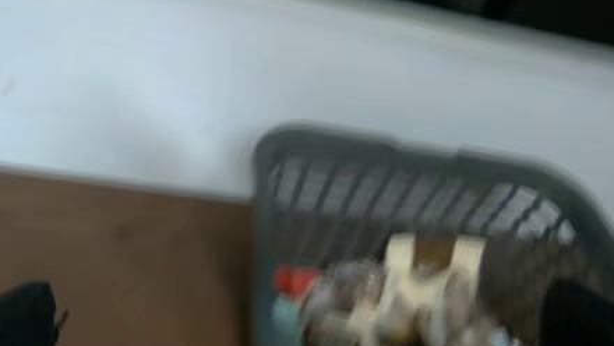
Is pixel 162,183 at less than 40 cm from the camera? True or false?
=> False.
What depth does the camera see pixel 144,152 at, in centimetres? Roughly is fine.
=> 69 cm.
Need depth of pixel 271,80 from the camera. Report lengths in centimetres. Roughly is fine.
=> 61 cm.
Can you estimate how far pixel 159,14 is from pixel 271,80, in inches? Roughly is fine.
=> 7 in.
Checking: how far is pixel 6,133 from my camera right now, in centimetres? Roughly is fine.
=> 64 cm.
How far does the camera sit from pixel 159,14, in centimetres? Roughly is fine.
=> 53 cm.
